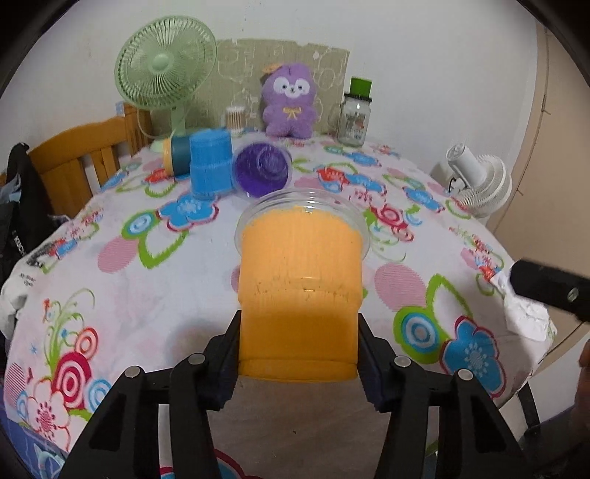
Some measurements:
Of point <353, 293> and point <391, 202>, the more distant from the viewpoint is point <391, 202>.
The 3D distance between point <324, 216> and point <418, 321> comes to 135 mm.
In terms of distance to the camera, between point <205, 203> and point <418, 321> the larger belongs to point <205, 203>.
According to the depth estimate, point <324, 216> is 101 mm from the camera.
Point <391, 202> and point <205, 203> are 263 mm apart.
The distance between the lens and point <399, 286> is 196 mm.
